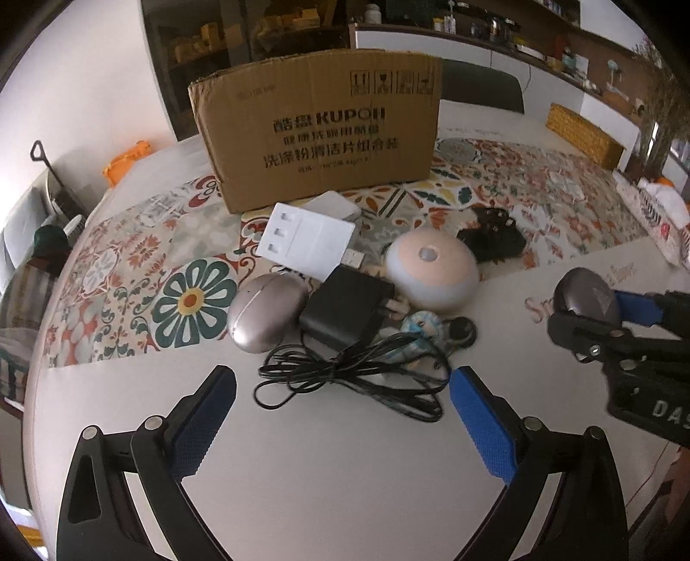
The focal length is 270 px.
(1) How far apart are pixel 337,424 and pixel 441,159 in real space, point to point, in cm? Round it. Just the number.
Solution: 35
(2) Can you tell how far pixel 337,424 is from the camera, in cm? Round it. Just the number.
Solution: 15
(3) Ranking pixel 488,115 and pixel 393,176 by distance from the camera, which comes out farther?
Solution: pixel 488,115
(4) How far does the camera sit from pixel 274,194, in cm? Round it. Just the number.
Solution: 25
